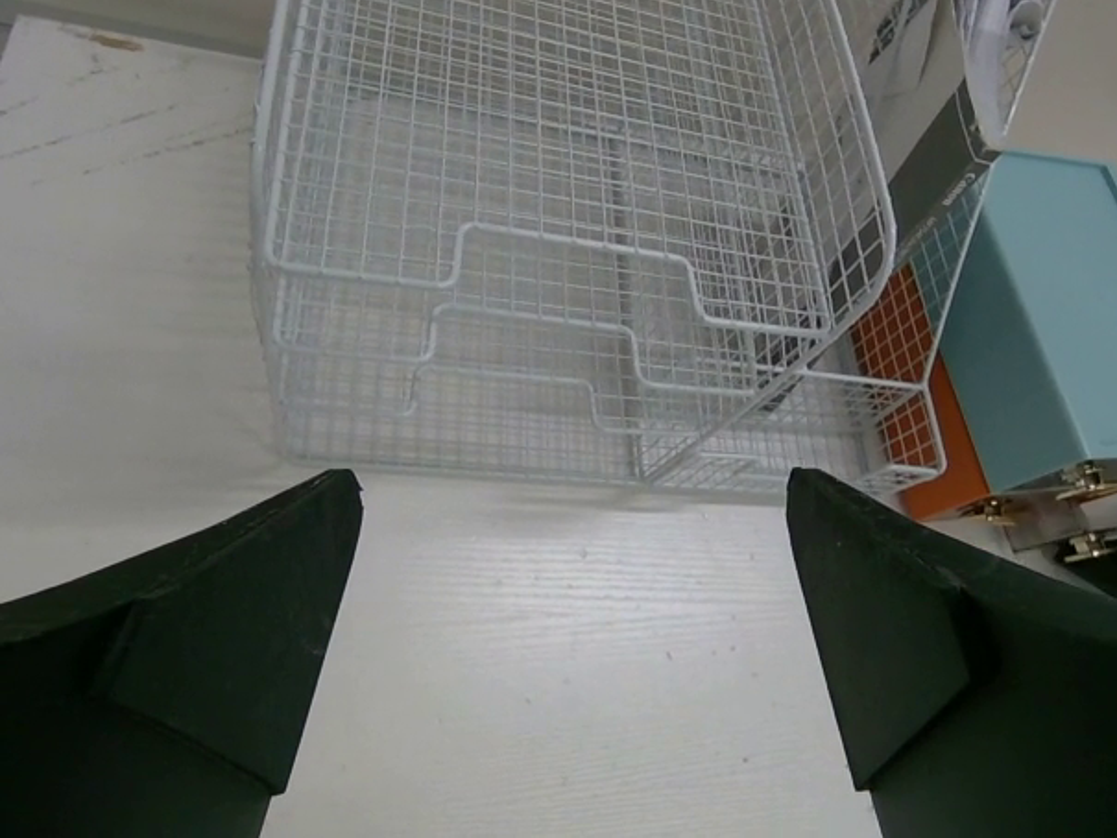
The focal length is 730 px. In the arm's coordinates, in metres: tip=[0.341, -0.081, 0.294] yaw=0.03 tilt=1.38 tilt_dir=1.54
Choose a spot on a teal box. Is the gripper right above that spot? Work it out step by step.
Teal box: at (1060, 347)
Where the gripper would land: (425, 667)
Offset right in the image ≈ 0.344 m
Offset up in the image ≈ 0.174 m
Image right, in the arm's axes = (cos(yaw), sin(yaw)) = (cos(0.03), sin(0.03)) = (1.000, 0.030)
Image up, in the arm's axes = (-sin(yaw), cos(yaw)) = (-0.030, 1.000)
Move = offset right * image right + offset up * image up = 0.344 * (1.000, 0.030) + 0.174 * (-0.030, 1.000) = (0.339, 0.184) m
Target = tip + move = (0.341, -0.081) + (0.339, 0.184) = (0.680, 0.103) m
Length of the move = sqrt(0.339^2 + 0.184^2) = 0.386 m
Lined up (within 0.02 m)? 0.386 >= 0.02, so no
